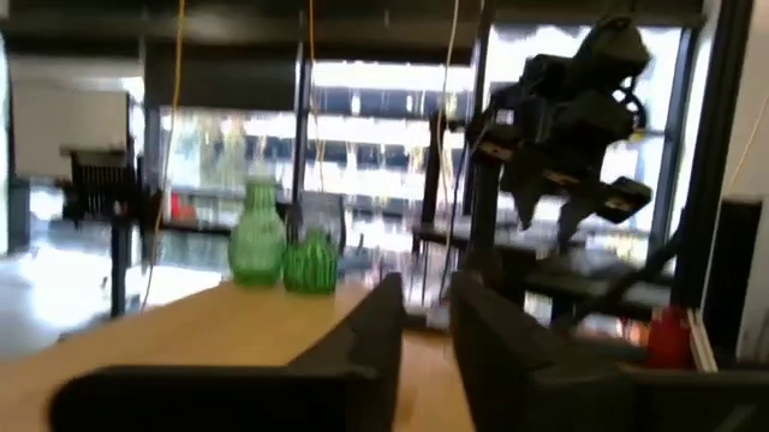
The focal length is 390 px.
How much farther forward along the approach axis is the green vase at (257, 240) than the fingertips?
=> 0.339 m.
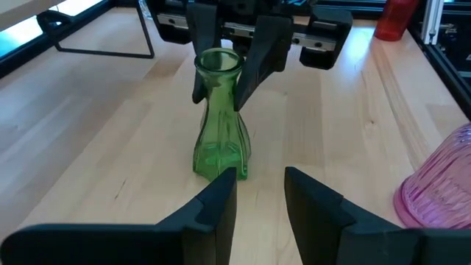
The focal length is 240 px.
How much farther forward along the approach axis is the pink ribbed vase at (432, 195) than the fingertips?
=> 0.062 m.
